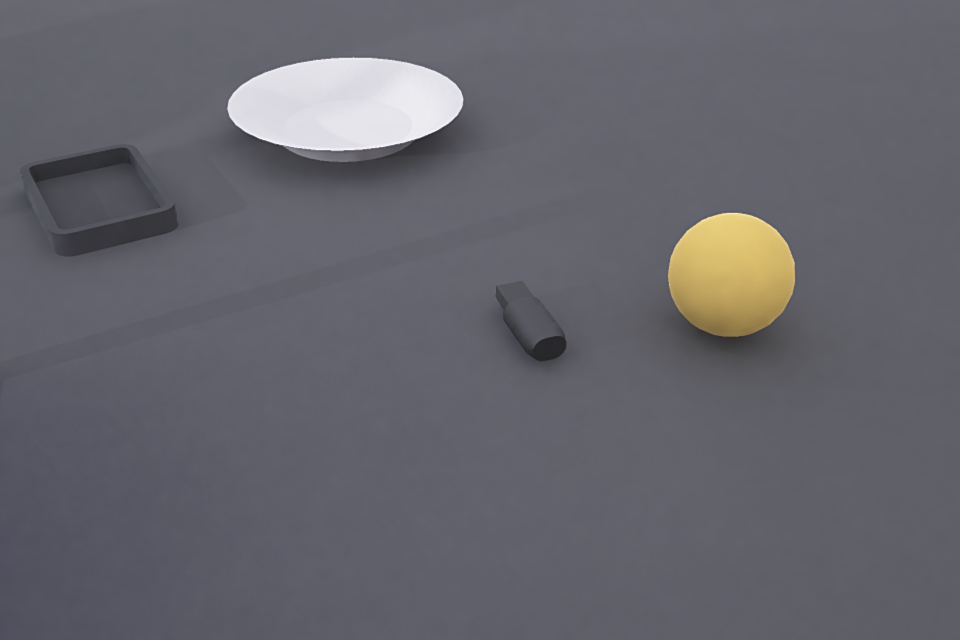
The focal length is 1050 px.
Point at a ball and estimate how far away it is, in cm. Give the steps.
Location: (731, 274)
Endpoints: (668, 275), (794, 275)
Apparent span = 794 - 668 = 126 px
True span: about 5.3 cm
Distance from the camera = focal length * true span / apparent span = 1050 * 5.3 / 126 = 44.2 cm
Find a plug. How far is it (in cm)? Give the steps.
Location: (530, 322)
Endpoints: (512, 332), (545, 308)
Apparent span = sqrt((545 - 512)^2 + (332 - 308)^2) = 41 px
True span: about 1.8 cm
Distance from the camera = focal length * true span / apparent span = 1050 * 1.8 / 41 = 46.1 cm
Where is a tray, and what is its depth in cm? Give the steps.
Location: (98, 199)
Endpoints: (36, 213), (161, 182)
Apparent span = sqrt((161 - 36)^2 + (213 - 182)^2) = 129 px
True span: about 6.4 cm
Distance from the camera = focal length * true span / apparent span = 1050 * 6.4 / 129 = 52.1 cm
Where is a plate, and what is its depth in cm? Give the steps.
Location: (345, 107)
Endpoints: (228, 110), (459, 110)
Apparent span = 459 - 228 = 231 px
True span: about 13.7 cm
Distance from the camera = focal length * true span / apparent span = 1050 * 13.7 / 231 = 62.3 cm
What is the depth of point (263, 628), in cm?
33.6
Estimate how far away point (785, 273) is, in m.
0.44
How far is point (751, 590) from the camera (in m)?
0.35
